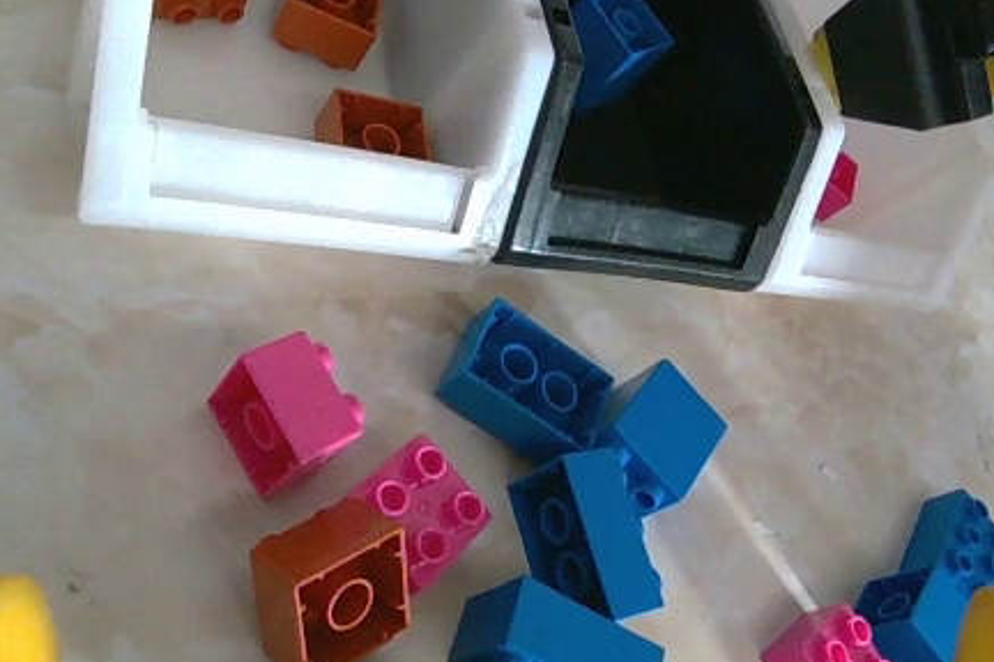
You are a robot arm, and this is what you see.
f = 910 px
### With respect to the TCP, which is closer, the blocky pink plastic lego at (286, 417) or the blue brick at (576, 520)?
the blocky pink plastic lego

### How far to the left or right of where the gripper is pointing is the glossy orange-brown lego at (332, 591)?
left: 4.0 centimetres

### State the lateral offset of the blue lego at (530, 647) with respect to the gripper tips.
right: 0.7 centimetres

### how far up or down should you move the gripper, in its own frame, to line up on the blue lego at (530, 647)?
down: 10.6 centimetres

### Checking: how far is the glossy orange-brown lego at (332, 591) from my camera right now?
20.9 centimetres

### Tell me the along-axis distance from the gripper's tips to the blue lego at (530, 647).
9.6 centimetres

